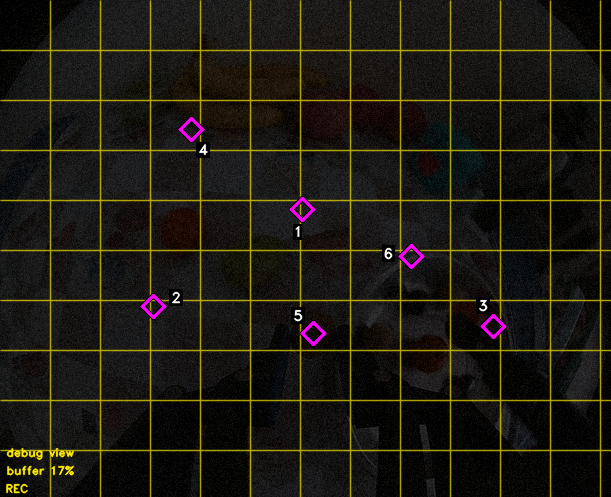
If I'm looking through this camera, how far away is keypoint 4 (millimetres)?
245
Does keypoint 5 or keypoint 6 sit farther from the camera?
keypoint 6
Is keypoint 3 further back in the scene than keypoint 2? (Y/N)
Y
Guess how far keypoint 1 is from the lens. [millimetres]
232
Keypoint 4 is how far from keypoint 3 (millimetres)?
463
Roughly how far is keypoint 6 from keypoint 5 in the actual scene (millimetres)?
133
